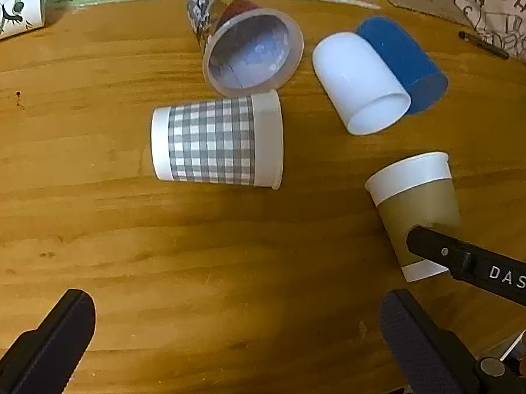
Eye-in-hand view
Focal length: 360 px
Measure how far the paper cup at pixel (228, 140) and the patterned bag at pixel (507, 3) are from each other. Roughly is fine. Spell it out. fifty-four centimetres
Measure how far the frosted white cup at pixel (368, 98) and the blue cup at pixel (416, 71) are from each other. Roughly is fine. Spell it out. seven centimetres
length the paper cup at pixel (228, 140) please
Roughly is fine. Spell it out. eight centimetres
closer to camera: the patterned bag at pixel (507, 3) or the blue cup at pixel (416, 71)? the blue cup
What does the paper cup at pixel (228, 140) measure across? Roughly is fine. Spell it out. six centimetres
